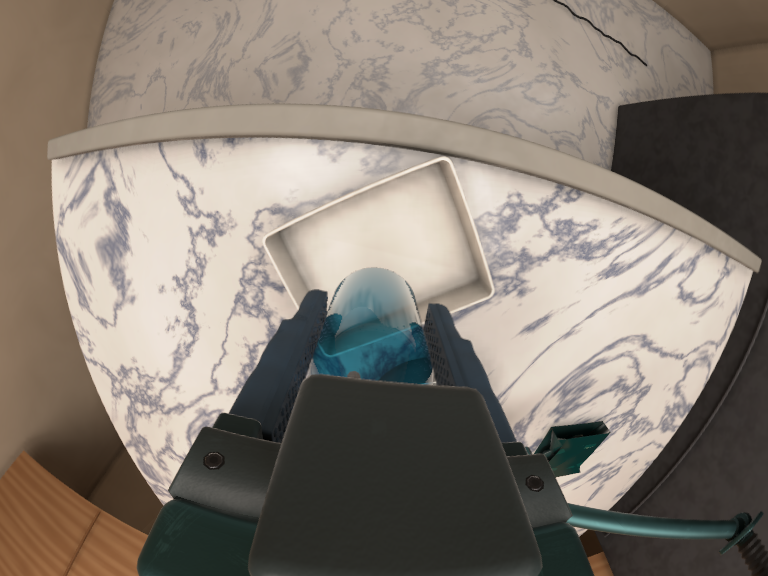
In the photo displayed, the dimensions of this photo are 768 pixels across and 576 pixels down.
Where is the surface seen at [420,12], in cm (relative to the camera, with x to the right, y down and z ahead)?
(12.8, -96.4, 76.6)

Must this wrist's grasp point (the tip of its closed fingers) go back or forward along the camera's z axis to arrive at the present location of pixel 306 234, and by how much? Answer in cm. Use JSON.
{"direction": "forward", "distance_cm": 11.7}

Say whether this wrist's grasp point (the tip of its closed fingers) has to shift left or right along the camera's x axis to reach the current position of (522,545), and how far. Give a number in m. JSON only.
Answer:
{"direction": "right", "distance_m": 0.019}

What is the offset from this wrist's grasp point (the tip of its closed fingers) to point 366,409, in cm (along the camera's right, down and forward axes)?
(0.1, 0.5, -12.6)

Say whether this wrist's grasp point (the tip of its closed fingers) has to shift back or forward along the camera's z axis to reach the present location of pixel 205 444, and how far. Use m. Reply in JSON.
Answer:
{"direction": "back", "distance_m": 0.117}

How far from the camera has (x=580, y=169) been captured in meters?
0.24

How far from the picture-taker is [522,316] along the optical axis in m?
0.32

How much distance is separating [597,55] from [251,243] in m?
1.43

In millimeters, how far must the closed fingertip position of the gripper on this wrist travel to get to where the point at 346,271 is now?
138

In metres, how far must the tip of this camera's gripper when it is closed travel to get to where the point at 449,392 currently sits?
0.12

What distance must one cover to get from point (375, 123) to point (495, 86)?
3.098ft

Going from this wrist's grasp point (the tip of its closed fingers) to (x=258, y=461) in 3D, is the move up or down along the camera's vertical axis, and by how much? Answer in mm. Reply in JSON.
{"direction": "down", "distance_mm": 22}

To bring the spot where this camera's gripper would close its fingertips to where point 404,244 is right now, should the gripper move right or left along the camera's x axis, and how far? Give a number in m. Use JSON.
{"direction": "right", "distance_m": 0.023}

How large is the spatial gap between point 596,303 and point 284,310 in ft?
1.21

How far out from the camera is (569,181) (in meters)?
0.24

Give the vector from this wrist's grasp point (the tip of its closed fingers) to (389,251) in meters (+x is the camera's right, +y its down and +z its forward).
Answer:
(0.009, -0.047, 0.124)

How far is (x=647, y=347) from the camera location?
34.8 centimetres

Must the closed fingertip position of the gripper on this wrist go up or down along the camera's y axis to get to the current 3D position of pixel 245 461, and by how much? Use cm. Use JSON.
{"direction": "down", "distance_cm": 2.2}

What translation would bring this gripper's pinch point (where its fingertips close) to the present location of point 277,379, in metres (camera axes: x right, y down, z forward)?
(-0.030, 0.016, -0.078)

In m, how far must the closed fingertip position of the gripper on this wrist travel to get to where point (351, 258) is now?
0.14
